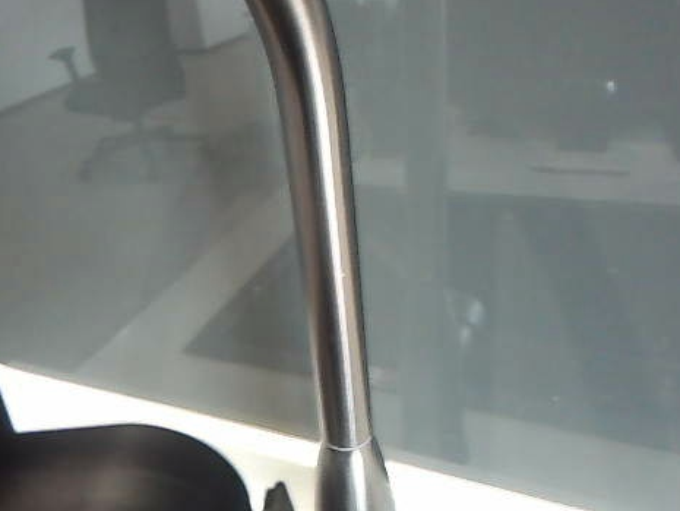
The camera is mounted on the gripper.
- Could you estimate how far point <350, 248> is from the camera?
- Roughly 26.1 centimeters
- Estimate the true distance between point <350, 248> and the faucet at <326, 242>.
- Roughly 1.2 centimeters
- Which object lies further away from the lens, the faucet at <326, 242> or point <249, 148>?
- Point <249, 148>
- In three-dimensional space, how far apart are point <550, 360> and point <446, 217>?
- Roughly 9.0 centimeters
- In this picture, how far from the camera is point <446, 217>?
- Roughly 31.8 centimeters
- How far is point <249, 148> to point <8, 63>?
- Roughly 14.6 centimeters
